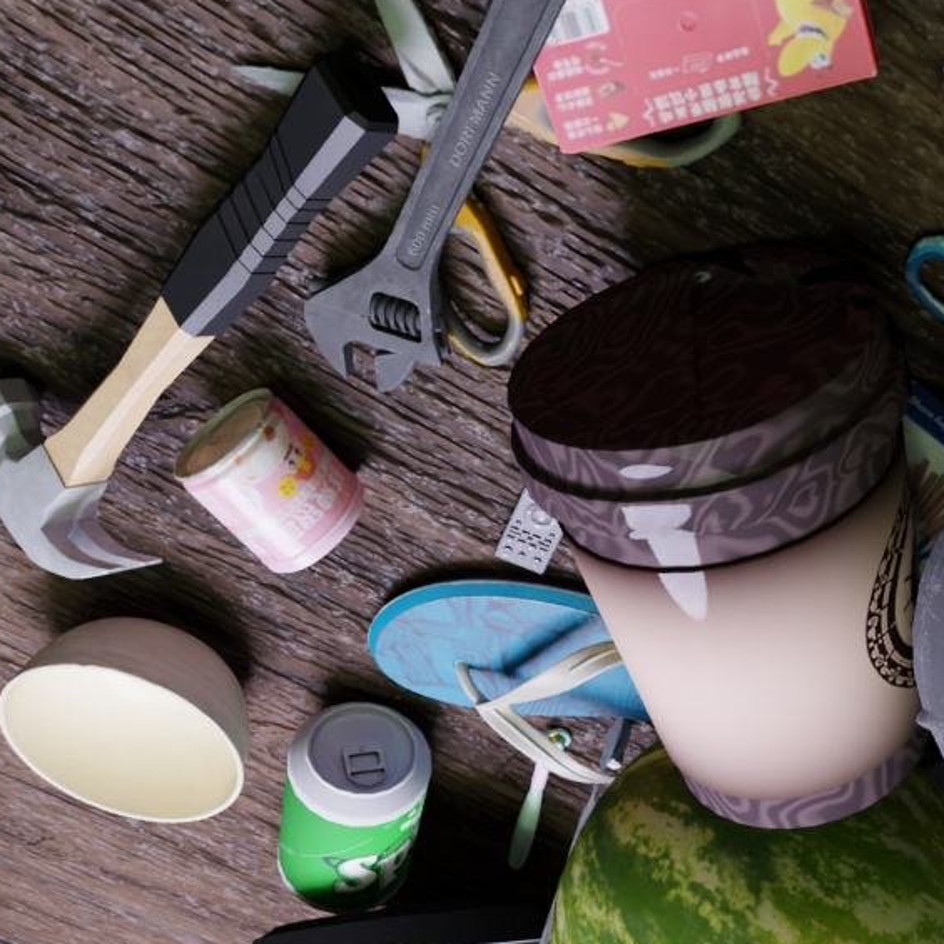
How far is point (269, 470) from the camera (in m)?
0.767
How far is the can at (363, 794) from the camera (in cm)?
98.6
